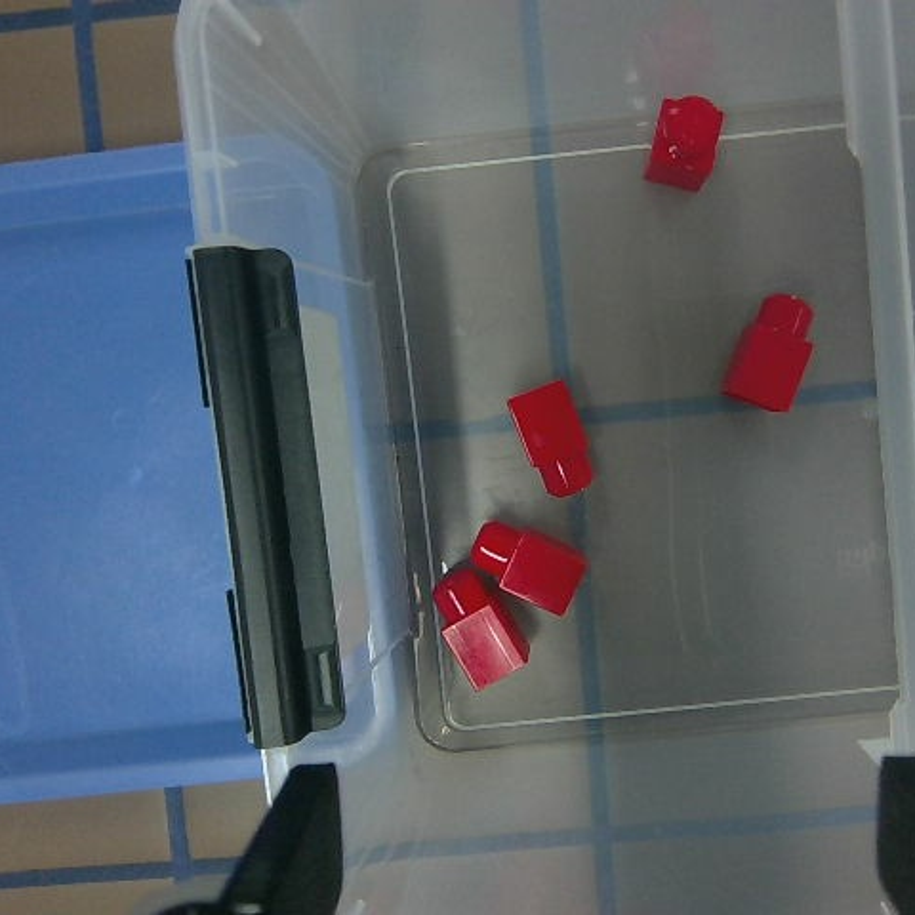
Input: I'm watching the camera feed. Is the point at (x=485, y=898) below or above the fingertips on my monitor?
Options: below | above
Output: below
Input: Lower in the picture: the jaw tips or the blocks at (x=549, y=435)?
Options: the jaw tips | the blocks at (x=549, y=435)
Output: the jaw tips
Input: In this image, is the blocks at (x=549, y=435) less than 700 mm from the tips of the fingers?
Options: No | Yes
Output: Yes
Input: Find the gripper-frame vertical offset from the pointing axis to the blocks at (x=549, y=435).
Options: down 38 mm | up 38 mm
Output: up 38 mm
